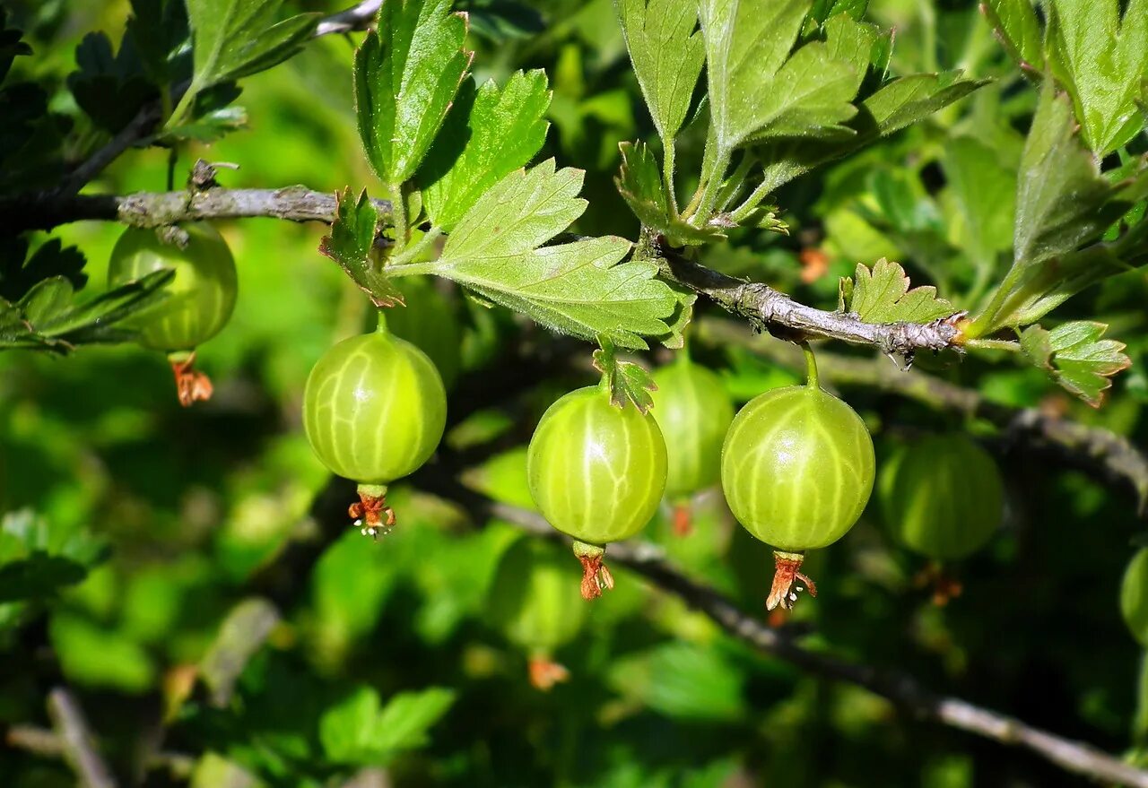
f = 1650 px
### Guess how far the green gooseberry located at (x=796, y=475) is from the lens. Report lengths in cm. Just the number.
17.2

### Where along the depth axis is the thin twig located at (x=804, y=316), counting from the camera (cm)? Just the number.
16.5

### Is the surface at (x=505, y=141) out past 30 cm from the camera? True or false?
false

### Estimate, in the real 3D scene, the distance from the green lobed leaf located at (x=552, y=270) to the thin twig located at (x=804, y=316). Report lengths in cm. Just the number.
2.6

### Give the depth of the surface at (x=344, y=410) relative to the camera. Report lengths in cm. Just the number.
17.8

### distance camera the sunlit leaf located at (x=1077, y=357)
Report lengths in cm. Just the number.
16.4

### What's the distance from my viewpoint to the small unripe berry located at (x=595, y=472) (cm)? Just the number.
17.7

